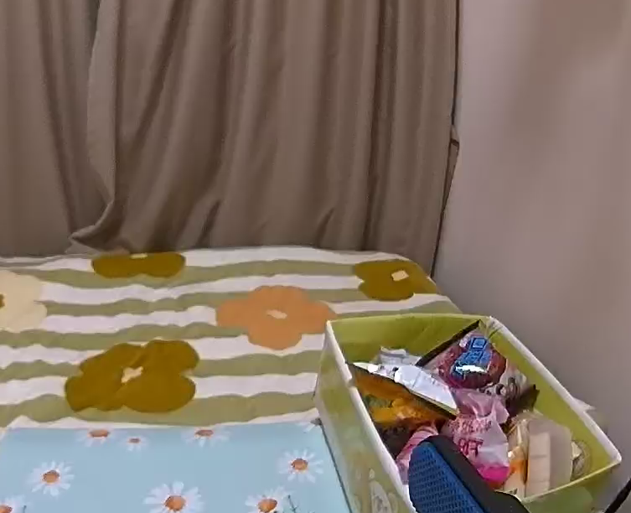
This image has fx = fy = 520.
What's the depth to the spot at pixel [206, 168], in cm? About 161.7 cm from the camera.
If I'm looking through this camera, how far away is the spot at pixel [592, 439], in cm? It's roughly 46.8 cm from the lens.
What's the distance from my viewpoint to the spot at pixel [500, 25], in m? Estimated at 1.339 m.
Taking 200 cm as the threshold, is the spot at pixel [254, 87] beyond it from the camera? Nope.
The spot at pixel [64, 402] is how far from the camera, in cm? 83.2 cm from the camera.
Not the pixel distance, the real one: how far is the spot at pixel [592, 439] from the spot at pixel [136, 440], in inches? Estimated: 20.7 in.
